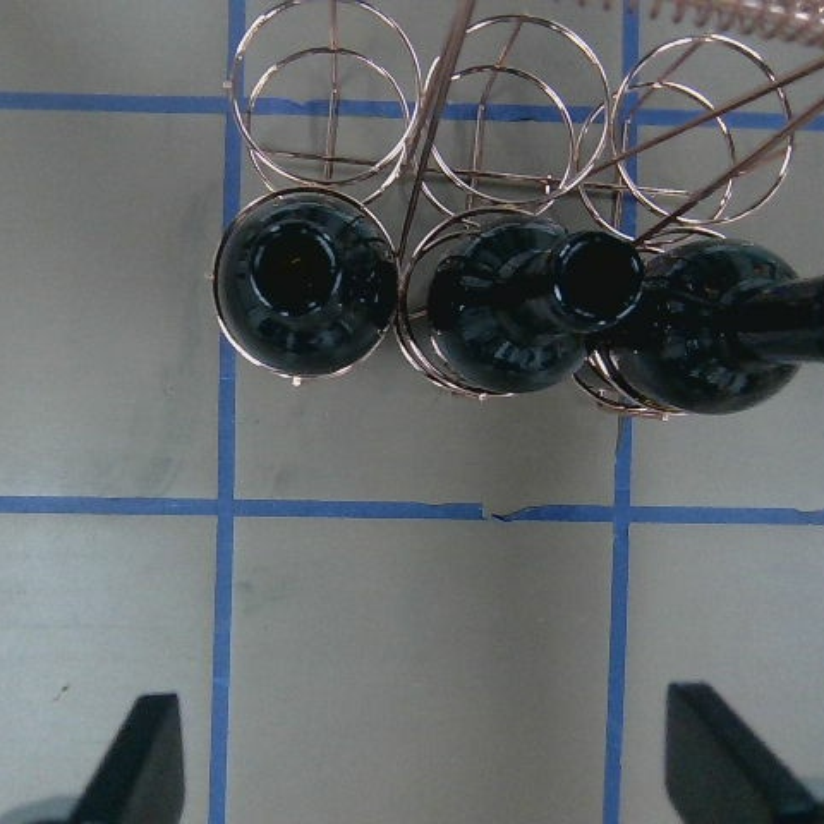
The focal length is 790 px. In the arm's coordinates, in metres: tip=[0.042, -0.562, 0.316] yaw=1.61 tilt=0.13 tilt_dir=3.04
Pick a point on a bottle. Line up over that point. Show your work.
Bottle: pixel (323, 244)
Going straight down, the gripper lands at: (372, 529)
Offset right in the picture ≈ -0.019 m
Offset up in the picture ≈ 0.109 m
Picture right, in the arm's axes = (cos(yaw), sin(yaw)) = (cos(1.61), sin(1.61)) = (-0.039, 0.999)
Picture up, in the arm's axes = (-sin(yaw), cos(yaw)) = (-0.999, -0.039)
Move = offset right × picture right + offset up × picture up = -0.019 × (-0.039, 0.999) + 0.109 × (-0.999, -0.039) = (-0.108, -0.023) m
New position = tip + move = (0.042, -0.562) + (-0.108, -0.023) = (-0.066, -0.585) m
Length of the move = √((-0.108)² + (-0.023)²) = 0.110 m
Lined up to begin with (within 0.02 m)? 0.110 ≥ 0.02, so no
